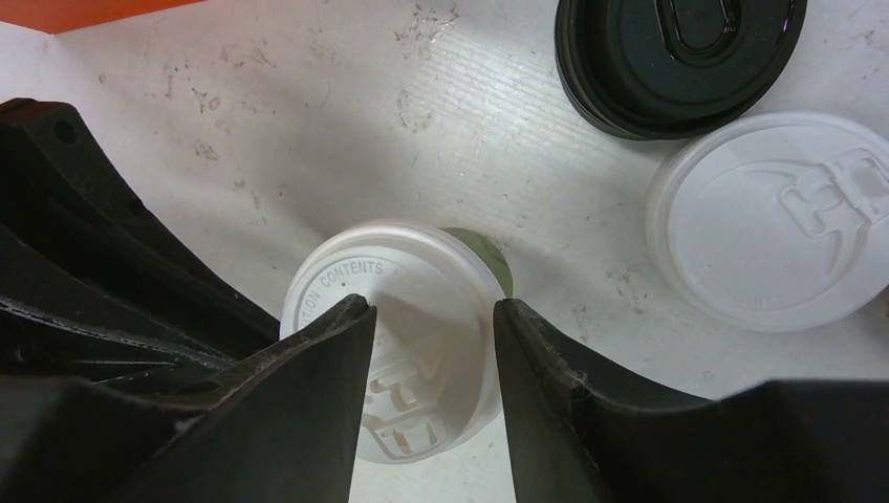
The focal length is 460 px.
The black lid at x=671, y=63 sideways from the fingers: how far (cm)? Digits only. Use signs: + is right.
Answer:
8.6
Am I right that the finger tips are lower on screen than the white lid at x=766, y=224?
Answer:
yes
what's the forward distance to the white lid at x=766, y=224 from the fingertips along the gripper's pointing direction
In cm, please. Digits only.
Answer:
3.8
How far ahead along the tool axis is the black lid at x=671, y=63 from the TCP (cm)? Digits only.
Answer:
7.4
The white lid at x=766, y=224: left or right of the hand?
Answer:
right
